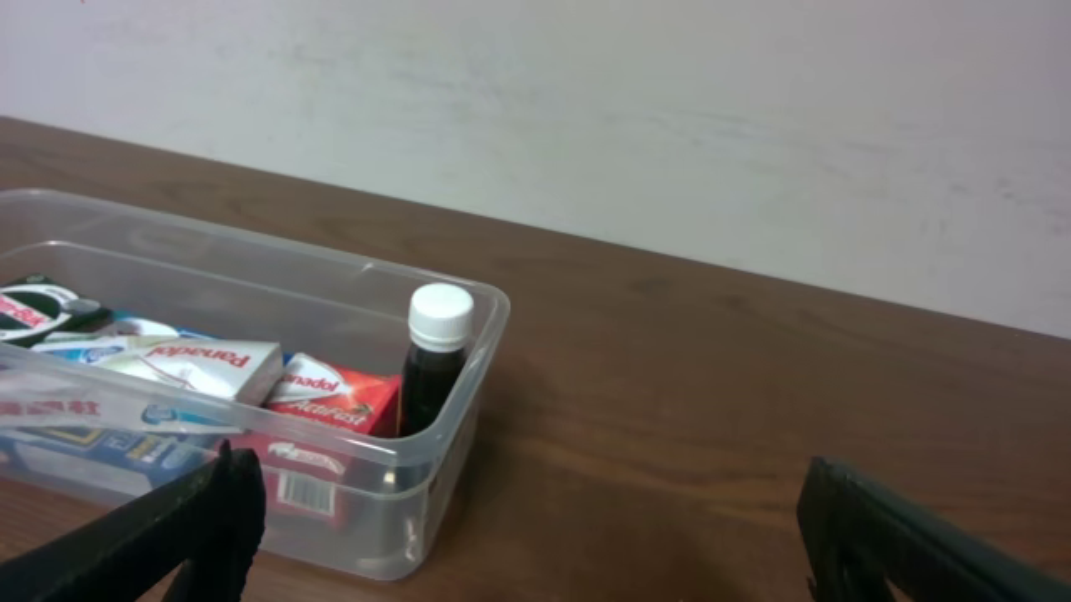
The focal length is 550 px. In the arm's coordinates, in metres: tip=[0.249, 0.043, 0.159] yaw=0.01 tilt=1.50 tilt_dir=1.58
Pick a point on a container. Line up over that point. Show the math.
Container: pixel (231, 283)
Going straight down, the gripper lands: below the image
Error right in the image ≈ -0.184 m
Error up in the image ≈ 0.236 m
Image right, in the arm's axes = (cos(yaw), sin(yaw)) = (cos(0.01), sin(0.01)) = (1.000, 0.010)
Image up, in the arm's axes = (-sin(yaw), cos(yaw)) = (-0.010, 1.000)
Move = error right × image right + error up × image up = -0.184 × (1.000, 0.010) + 0.236 × (-0.010, 1.000) = (-0.186, 0.234) m
Goal = tip + move = (0.249, 0.043) + (-0.186, 0.234) = (0.063, 0.277) m
Distance to move = √((-0.186)² + 0.234²) = 0.299 m
Lined up before the move (within 0.02 m)? 0.299 ≥ 0.02, so no
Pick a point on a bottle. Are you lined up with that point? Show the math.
Bottle: pixel (440, 306)
Going straight down, the gripper lands: below the image
Error right in the image ≈ -0.038 m
Error up in the image ≈ 0.151 m
Image right, in the arm's axes = (cos(yaw), sin(yaw)) = (cos(0.01), sin(0.01)) = (1.000, 0.010)
Image up, in the arm's axes = (-sin(yaw), cos(yaw)) = (-0.010, 1.000)
Move = error right × image right + error up × image up = -0.038 × (1.000, 0.010) + 0.151 × (-0.010, 1.000) = (-0.040, 0.151) m
Goal = tip + move = (0.249, 0.043) + (-0.040, 0.151) = (0.209, 0.194) m
Distance to move = √((-0.040)² + 0.151²) = 0.156 m
Lined up (within 0.02 m)? 0.156 ≥ 0.02, so no
